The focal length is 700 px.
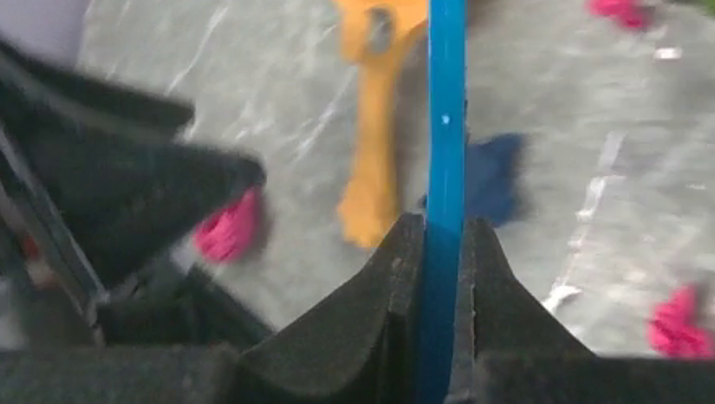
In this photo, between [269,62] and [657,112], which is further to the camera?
[269,62]

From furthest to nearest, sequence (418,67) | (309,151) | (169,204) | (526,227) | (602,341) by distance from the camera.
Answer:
(309,151), (418,67), (526,227), (602,341), (169,204)

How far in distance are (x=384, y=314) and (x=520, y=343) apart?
0.062 ft

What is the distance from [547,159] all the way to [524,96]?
0.035 metres

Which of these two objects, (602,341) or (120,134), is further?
(602,341)

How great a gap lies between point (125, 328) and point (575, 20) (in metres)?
0.354

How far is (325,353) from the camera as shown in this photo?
8.0 centimetres

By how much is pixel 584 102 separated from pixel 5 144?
9.26 inches

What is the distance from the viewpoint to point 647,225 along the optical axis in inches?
11.99

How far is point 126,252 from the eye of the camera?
28.1cm

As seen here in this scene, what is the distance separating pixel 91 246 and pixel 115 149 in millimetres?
36

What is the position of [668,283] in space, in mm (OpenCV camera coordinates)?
(139, 37, 300)

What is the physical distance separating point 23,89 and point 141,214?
0.063 metres

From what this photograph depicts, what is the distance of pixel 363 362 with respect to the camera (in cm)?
7.4

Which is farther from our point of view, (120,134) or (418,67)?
(418,67)

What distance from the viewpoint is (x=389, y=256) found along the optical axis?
11.7 centimetres

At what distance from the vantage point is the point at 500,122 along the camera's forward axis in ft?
1.171

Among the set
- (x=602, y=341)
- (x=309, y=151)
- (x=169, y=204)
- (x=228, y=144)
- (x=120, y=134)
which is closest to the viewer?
(x=120, y=134)

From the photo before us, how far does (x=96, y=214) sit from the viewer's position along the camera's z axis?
0.272 m

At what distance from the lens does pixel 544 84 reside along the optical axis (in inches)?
13.29

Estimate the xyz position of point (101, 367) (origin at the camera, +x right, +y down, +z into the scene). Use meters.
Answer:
(-0.012, 0.008, 0.038)

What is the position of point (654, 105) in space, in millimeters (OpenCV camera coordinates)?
(134, -43, 299)

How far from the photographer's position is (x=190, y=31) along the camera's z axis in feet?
1.789
